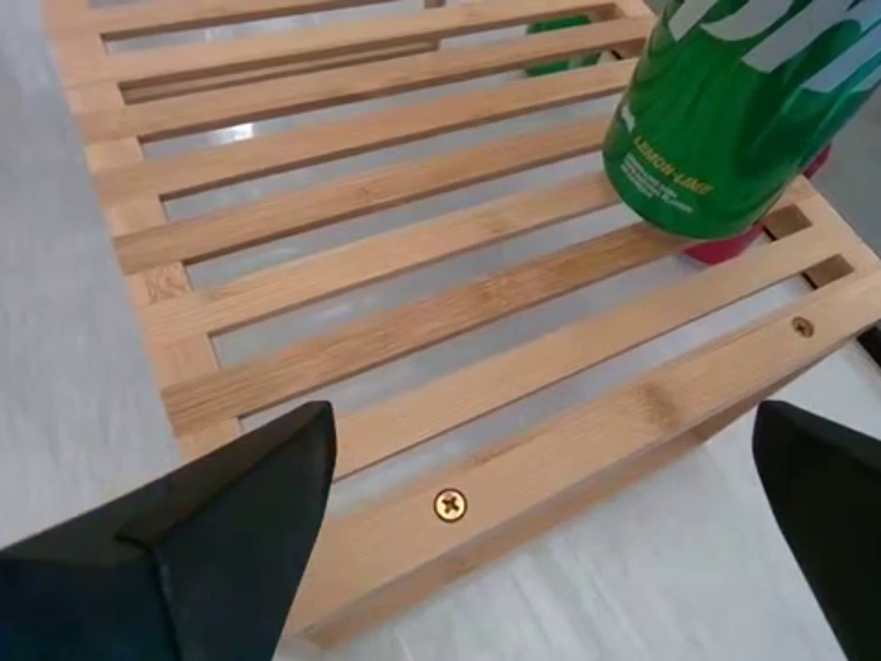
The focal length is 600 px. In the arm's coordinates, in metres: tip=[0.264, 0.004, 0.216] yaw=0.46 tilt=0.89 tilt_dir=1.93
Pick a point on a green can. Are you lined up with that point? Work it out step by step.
Green can: pixel (760, 72)
Where the gripper would land if lowered straight down: (505, 516)
Offset right in the image ≈ 0.058 m
Offset up in the image ≈ 0.102 m
Image right, in the arm's axes = (cos(yaw), sin(yaw)) = (cos(0.46), sin(0.46)) = (0.896, 0.444)
Image up, in the arm's axes = (-sin(yaw), cos(yaw)) = (-0.444, 0.896)
Move = offset right * image right + offset up * image up = 0.058 * (0.896, 0.444) + 0.102 * (-0.444, 0.896) = (0.007, 0.117) m
Target = tip + move = (0.264, 0.004) + (0.007, 0.117) = (0.271, 0.121) m
Length of the move = sqrt(0.007^2 + 0.117^2) = 0.117 m
Lined up (within 0.02 m)? 0.117 >= 0.02, so no
